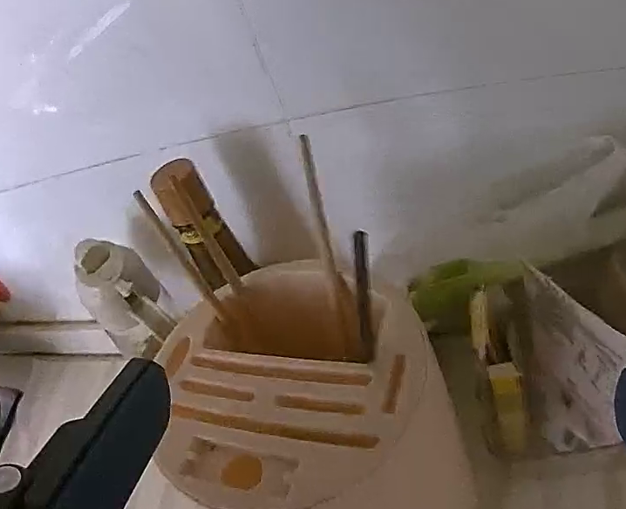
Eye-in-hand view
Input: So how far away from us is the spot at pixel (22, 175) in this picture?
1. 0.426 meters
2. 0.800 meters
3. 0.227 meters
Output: 1.
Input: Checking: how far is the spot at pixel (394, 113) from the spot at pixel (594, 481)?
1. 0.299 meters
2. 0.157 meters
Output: 1.
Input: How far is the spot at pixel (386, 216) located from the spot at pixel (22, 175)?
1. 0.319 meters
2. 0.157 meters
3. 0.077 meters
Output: 1.
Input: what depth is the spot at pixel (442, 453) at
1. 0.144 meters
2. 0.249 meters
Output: 2.
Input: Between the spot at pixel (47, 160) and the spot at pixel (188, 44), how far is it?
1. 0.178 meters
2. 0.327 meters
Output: 1.
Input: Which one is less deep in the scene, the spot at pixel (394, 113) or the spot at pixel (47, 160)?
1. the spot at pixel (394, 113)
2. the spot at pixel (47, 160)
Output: 1.
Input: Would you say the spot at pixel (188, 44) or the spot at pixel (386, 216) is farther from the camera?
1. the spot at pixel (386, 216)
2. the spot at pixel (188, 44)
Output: 1.
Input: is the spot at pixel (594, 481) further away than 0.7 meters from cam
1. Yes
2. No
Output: 2.
